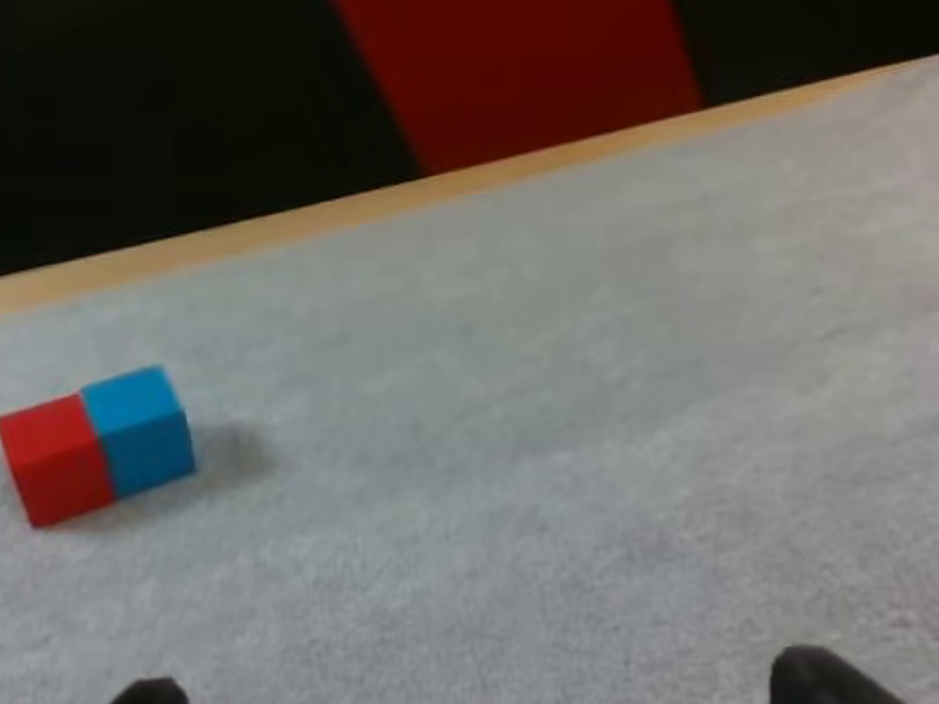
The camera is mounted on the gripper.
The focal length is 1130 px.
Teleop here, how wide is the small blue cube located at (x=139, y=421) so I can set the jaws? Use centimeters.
A gripper closing on the small blue cube located at (x=139, y=421) needs an opening of about 3.7cm.
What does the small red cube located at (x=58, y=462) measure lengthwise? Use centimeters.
Physically, the small red cube located at (x=58, y=462) is about 5.1cm in length.
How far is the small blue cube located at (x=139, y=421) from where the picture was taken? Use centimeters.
The distance between the lens and the small blue cube located at (x=139, y=421) is 48.9cm.
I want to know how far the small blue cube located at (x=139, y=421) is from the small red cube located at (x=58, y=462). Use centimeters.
The estimated distance from the small red cube located at (x=58, y=462) to the small blue cube located at (x=139, y=421) is 3.7cm.
